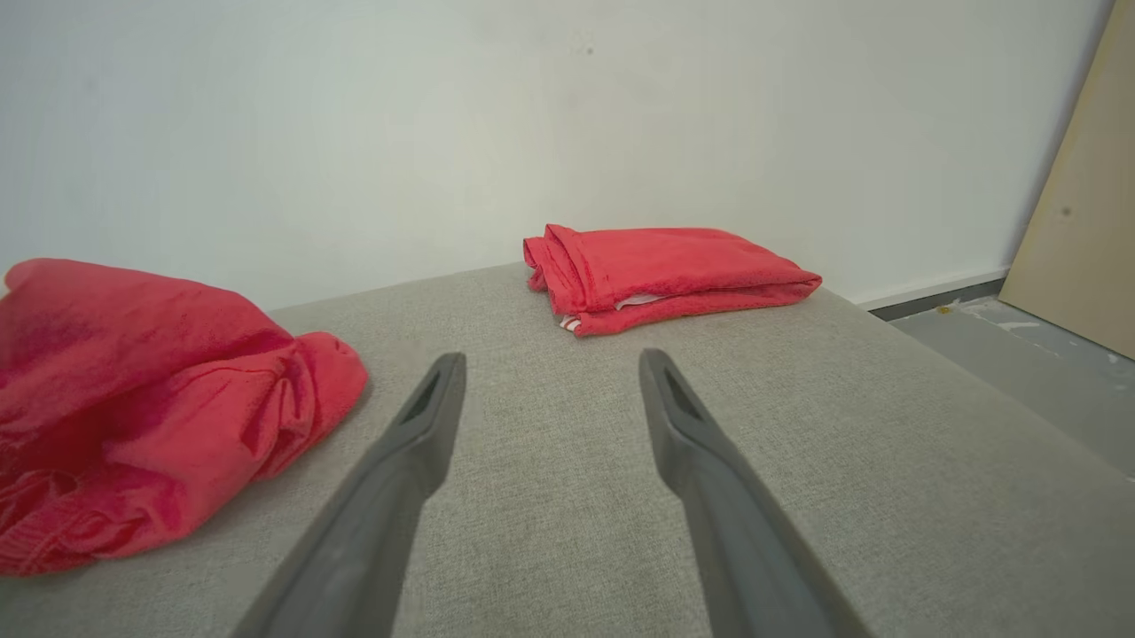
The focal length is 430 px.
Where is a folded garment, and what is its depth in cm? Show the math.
Position in the image: (666, 271)
Endpoints: (529, 279), (817, 287)
Size in the image = √((817 − 529)² + (287 − 279)²) = 288 px
Physical size ≈ 23.7 cm
Distance = focal length × physical size ÷ size in the image = 430 × 23.7 ÷ 288 = 35.4 cm
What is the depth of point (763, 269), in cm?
33.6
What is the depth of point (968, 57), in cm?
64.8
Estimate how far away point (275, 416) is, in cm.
21.1
